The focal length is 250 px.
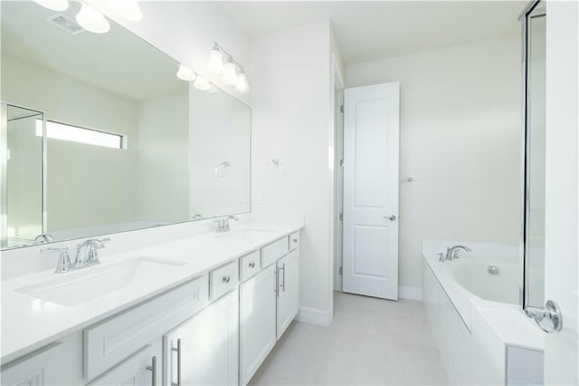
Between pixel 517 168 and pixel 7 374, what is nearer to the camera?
pixel 7 374

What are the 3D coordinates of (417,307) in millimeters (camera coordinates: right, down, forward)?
(1291, 1154, 2500)

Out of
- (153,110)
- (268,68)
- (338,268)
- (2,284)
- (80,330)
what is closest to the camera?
(80,330)

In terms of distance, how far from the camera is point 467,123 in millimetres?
2545

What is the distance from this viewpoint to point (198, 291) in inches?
38.4

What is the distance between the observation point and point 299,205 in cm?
225

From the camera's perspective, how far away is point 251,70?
245 centimetres

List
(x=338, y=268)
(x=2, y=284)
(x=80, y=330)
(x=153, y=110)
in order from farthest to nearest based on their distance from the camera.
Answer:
(x=338, y=268) > (x=153, y=110) > (x=2, y=284) > (x=80, y=330)

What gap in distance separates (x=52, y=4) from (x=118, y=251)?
1.07 meters

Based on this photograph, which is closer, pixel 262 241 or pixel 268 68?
pixel 262 241

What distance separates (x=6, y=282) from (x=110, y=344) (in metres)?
0.49

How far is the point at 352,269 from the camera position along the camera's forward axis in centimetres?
281

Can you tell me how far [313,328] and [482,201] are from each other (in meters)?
2.08

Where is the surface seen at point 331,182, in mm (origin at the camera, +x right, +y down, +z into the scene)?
(379, -94, 2234)

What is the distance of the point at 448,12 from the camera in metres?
2.11

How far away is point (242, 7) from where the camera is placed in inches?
79.2

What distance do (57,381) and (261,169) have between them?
1.96 meters

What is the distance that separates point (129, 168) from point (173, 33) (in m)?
0.90

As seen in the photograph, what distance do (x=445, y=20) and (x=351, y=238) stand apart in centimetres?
225

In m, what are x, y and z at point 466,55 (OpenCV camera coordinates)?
(1.83, -1.42, 2.56)

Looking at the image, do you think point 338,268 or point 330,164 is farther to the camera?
point 338,268

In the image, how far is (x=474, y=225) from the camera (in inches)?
99.4

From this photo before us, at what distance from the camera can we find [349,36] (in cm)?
243
